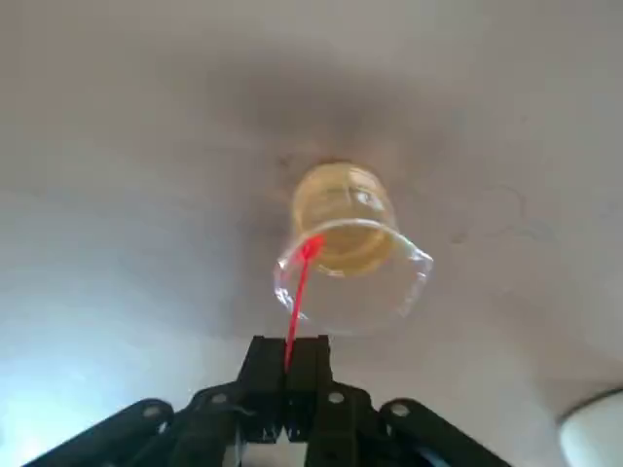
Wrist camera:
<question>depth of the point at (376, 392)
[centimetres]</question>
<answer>Roughly 39.6 cm</answer>
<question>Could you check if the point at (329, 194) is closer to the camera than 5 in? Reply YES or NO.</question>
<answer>NO</answer>
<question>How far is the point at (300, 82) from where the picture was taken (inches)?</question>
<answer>Roughly 9.4 in</answer>
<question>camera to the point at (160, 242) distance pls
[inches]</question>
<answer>Roughly 11.8 in</answer>
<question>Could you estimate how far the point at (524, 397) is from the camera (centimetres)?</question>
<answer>Roughly 39.9 cm</answer>
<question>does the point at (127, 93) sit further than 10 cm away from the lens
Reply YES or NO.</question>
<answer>YES</answer>
